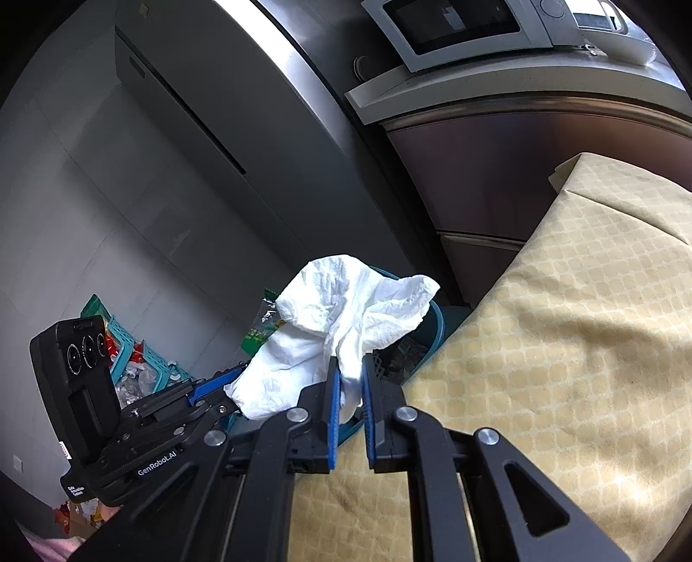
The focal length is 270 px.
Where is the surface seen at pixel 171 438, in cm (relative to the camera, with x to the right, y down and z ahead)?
(-8.8, 6.9, 9.8)

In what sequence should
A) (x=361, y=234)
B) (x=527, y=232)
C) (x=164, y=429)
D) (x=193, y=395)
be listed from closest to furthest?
(x=164, y=429) → (x=193, y=395) → (x=527, y=232) → (x=361, y=234)

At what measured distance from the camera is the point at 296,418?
2.94 inches

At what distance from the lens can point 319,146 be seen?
494 mm

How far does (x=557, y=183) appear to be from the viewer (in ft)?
0.737

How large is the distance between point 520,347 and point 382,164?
1.749 feet

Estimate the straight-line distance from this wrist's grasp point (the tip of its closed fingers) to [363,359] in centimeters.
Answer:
2.2

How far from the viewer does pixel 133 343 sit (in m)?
0.914

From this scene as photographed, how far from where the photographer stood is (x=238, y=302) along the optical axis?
4.422ft

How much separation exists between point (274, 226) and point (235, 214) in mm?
333

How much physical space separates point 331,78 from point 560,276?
55.4 cm

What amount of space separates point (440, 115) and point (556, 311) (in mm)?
409

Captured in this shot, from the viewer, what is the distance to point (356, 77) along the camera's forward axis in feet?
1.441

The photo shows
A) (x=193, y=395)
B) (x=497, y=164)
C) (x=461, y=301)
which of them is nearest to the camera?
(x=193, y=395)

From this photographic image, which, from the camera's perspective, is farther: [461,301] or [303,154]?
[461,301]

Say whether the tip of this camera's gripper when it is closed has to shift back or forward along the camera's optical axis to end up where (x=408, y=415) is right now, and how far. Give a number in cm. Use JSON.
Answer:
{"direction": "back", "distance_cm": 5.5}

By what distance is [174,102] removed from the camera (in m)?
0.578

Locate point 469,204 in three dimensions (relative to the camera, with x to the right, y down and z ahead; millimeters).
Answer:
(261, -206, 505)

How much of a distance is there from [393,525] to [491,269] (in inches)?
26.10

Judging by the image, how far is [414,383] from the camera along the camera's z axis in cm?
15.0

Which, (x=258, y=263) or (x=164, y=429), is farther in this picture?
(x=258, y=263)

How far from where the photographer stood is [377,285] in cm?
12.9

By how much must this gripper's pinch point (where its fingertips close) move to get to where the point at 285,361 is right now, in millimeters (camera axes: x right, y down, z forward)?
(-34, -4, 5)

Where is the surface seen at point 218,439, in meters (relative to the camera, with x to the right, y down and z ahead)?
(-0.038, 0.040, 0.063)

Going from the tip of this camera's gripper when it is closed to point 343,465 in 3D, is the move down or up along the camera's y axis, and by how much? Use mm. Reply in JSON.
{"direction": "down", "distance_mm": 63}

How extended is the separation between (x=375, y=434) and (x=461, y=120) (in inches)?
18.75

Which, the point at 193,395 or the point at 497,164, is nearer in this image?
the point at 193,395
